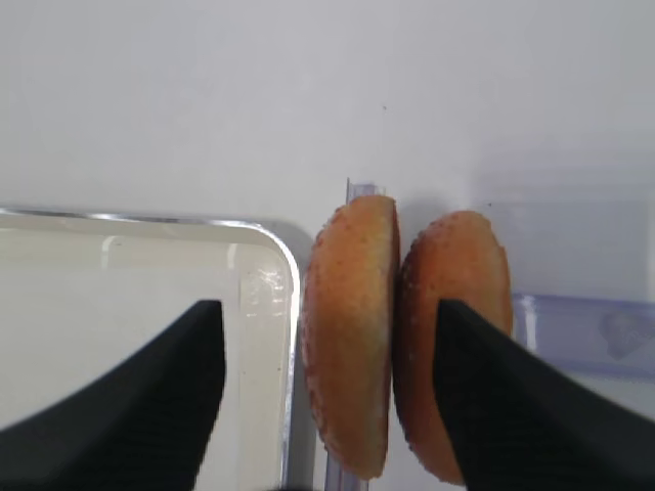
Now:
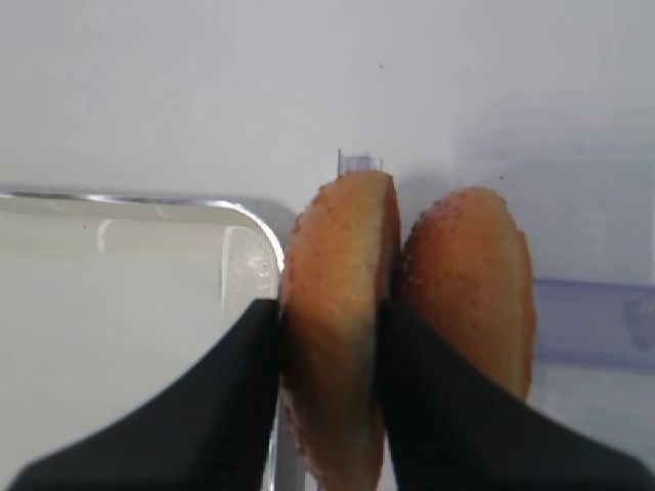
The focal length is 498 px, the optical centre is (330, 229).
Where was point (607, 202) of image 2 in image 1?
[584, 226]
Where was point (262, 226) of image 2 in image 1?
[279, 244]
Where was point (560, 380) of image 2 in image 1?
hidden
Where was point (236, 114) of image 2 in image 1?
[256, 145]
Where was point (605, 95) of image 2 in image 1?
[581, 133]
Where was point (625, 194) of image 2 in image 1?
[600, 220]
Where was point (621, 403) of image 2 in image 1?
hidden
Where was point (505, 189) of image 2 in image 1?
[494, 214]
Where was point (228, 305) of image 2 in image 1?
[245, 316]
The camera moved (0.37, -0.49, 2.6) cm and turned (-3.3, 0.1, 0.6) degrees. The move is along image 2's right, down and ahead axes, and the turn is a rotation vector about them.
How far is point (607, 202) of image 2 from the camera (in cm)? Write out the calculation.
Match in image 1: (584, 226)
Lens distortion: small
Corrected for the turn = (584, 226) rotated by (3.3, -0.1, -0.6) degrees = (583, 195)
Parallax in x = 583 - 607 = -24 px
Pixels from centre = 583 - 330 = 253 px
Depth = (focal length × move right - pixels from centre × move ahead) / parallax = (498 × 0.37 - 253 × 2.6) / (-24) = (184.26 - 657.8) / (-24) = -473.54 / (-24) = 19.7 cm
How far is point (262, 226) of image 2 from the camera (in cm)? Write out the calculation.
Match in image 1: (279, 244)
Lens distortion: small
Corrected for the turn = (279, 244) rotated by (3.3, -0.1, -0.6) degrees = (278, 216)
Parallax in x = 278 - 262 = 16 px
Pixels from centre = 278 - 330 = -52 px
Depth = (focal length × move right - pixels from centre × move ahead) / parallax = (498 × 0.37 - (-52) × 2.6) / 16 = (184.26 - (-135.2)) / 16 = 319.46 / 16 = 20.0 cm
